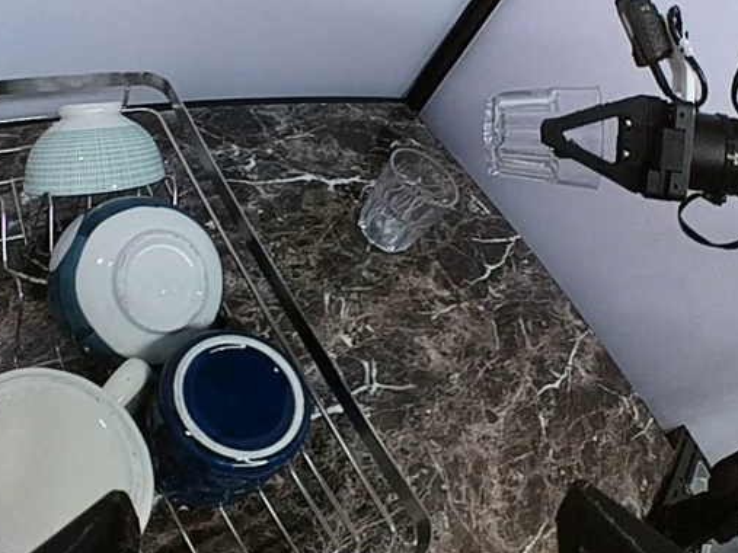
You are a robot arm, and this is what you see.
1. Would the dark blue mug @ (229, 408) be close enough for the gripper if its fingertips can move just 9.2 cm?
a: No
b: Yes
a
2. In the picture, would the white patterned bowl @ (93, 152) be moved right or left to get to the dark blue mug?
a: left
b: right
b
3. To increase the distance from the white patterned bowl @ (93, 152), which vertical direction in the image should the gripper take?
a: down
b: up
a
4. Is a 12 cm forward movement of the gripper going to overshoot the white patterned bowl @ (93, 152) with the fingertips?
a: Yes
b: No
b
